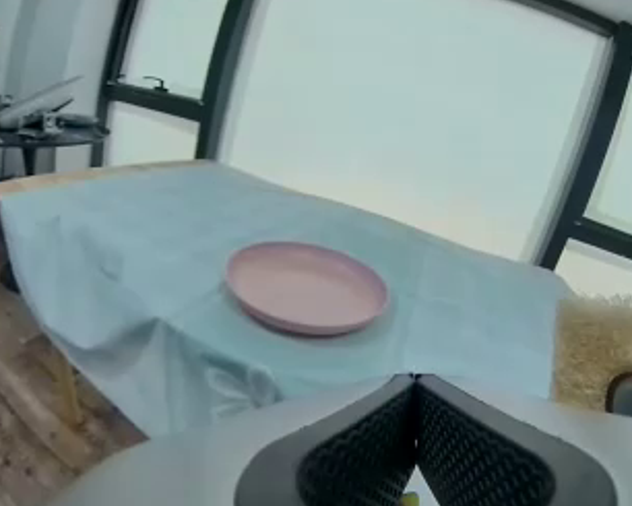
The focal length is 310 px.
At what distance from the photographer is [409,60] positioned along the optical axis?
43.43 inches

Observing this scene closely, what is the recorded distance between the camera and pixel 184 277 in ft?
1.577

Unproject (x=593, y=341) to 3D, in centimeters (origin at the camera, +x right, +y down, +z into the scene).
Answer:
(11.0, 4.1, 9.3)

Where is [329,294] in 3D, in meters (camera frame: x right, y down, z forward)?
(0.020, 0.066, 0.505)

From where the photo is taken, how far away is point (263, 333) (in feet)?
1.327

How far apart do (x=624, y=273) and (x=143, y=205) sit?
1.789 m

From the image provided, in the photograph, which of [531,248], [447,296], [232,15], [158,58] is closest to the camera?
[447,296]

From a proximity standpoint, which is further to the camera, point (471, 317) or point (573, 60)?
point (573, 60)

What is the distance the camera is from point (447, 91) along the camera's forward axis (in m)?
1.081

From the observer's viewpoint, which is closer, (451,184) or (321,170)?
(451,184)

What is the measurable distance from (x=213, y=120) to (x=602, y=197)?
182.1 centimetres

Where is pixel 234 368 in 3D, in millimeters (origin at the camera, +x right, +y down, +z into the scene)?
(-97, 132, 366)

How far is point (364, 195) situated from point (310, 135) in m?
0.369

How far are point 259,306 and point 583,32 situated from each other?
4.984ft

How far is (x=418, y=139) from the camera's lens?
1.190 metres

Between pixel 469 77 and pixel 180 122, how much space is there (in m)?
1.462

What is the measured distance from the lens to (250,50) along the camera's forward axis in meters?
1.374

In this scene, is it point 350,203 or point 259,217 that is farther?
point 350,203

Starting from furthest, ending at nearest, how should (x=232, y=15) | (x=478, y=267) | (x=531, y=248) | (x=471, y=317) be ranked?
(x=232, y=15) > (x=531, y=248) > (x=478, y=267) > (x=471, y=317)

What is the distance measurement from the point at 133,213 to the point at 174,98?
4.095 ft

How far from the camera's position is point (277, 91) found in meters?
1.379

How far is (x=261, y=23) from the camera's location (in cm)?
131.4

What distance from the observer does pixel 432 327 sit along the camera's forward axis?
47.3 centimetres
